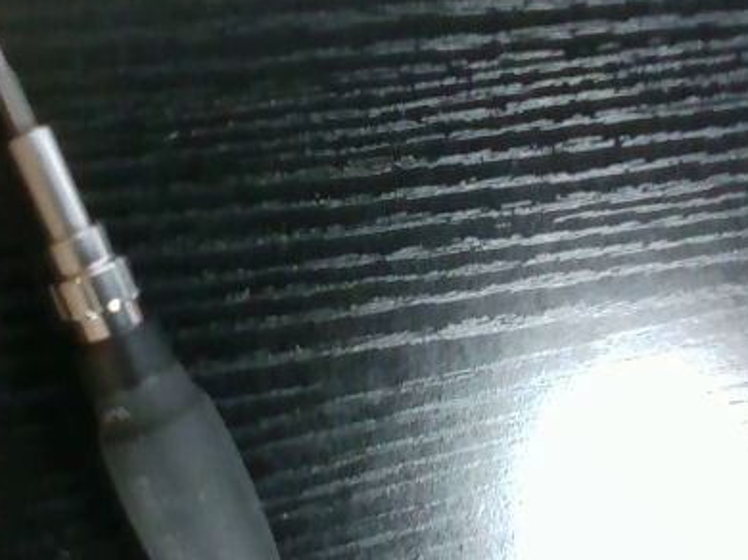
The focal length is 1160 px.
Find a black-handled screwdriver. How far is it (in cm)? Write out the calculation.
Location: (187, 522)
Edge pixels: (102, 453), (212, 404)
Size in pixels = sqrt((212 - 102)^2 + (453 - 404)^2) = 120 px
Actual size: about 2.0 cm
Depth = focal length * actual size / size in pixels = 1160 * 2.0 / 120 = 19.3 cm
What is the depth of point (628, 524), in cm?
23.7
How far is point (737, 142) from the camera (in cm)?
23.0
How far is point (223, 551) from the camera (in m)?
0.195
